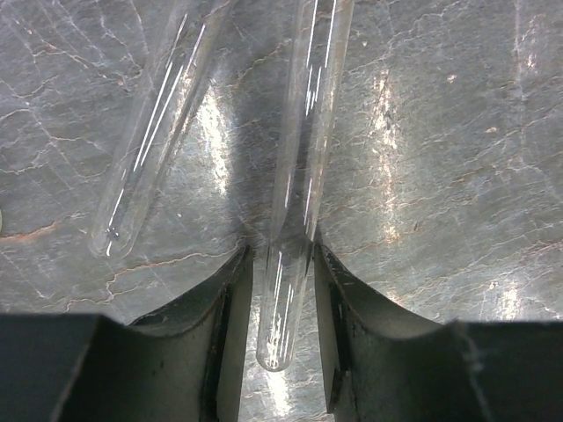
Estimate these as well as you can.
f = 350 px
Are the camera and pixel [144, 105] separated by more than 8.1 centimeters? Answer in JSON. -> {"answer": true}
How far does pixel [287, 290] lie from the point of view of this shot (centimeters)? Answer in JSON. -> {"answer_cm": 16.0}
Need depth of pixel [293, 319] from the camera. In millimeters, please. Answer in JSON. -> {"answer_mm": 167}
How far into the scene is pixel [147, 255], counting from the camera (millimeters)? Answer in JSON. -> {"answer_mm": 152}
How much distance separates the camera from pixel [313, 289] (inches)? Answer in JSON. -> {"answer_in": 6.3}
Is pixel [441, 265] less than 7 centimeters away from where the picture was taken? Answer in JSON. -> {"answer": false}
